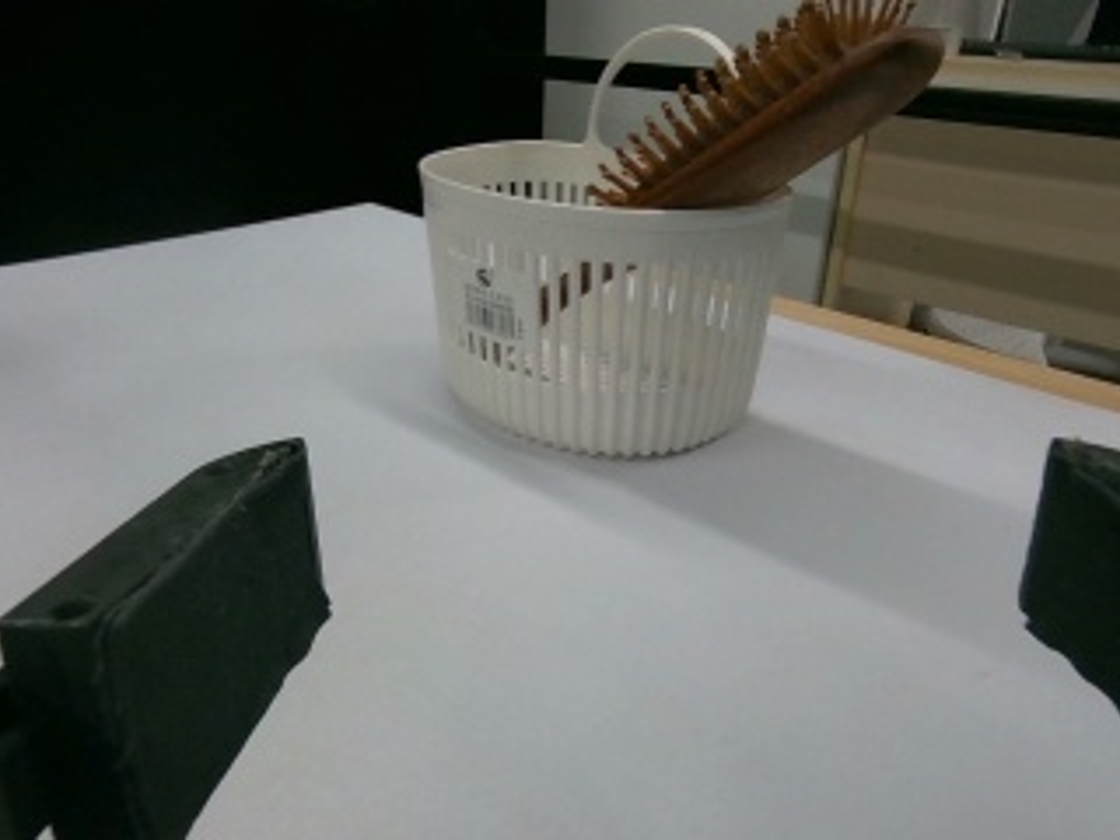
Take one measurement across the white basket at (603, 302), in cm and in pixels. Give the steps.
Actual span ≈ 14.1 cm
Opposite edges: (431, 268), (785, 226)
Span in the image = √((785 - 431)² + (268 - 226)²) = 356 px
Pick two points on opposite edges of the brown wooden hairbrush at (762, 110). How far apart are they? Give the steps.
Actual span ≈ 3.9 cm
Opposite edges: (735, 68), (802, 170)
Span in the image = √((802 - 735)² + (170 - 68)²) = 122 px
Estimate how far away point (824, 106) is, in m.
0.221
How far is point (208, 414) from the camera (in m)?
0.325
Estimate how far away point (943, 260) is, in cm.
138.0
